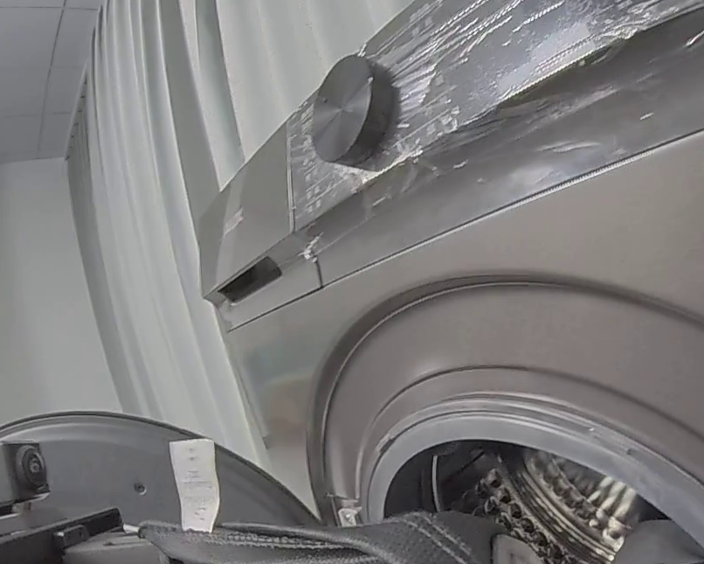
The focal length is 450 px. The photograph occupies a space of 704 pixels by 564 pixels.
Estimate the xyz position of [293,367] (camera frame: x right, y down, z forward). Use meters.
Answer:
(-0.051, 0.072, 0.390)

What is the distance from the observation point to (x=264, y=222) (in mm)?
370

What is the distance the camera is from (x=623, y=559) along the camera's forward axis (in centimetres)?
35.1

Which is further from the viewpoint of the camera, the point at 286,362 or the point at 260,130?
the point at 260,130

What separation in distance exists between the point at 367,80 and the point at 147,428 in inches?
12.97

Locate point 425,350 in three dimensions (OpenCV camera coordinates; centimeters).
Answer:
(4.3, 4.1, 26.8)

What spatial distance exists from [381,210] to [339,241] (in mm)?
47

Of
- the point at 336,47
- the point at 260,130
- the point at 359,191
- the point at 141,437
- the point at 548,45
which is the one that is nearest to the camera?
the point at 548,45

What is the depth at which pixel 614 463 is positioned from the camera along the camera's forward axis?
17.7 centimetres

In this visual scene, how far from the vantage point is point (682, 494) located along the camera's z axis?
0.153 meters

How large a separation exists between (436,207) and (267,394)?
0.292m

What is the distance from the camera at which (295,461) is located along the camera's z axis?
0.440m

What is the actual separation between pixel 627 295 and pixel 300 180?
0.751 ft

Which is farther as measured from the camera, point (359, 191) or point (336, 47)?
point (336, 47)

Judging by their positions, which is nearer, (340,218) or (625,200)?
(625,200)

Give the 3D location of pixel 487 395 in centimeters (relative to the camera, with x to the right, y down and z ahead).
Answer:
(7.3, 6.3, 23.8)

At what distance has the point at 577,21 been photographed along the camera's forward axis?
14.8 cm

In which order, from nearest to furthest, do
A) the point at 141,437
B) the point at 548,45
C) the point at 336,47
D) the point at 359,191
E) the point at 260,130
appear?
the point at 548,45
the point at 359,191
the point at 141,437
the point at 336,47
the point at 260,130

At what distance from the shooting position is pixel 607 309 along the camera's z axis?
17.1 centimetres

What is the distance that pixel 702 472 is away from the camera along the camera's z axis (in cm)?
14.8

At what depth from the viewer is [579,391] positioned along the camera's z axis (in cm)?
19.4

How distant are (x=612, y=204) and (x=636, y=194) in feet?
0.035

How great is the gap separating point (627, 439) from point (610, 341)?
49 mm
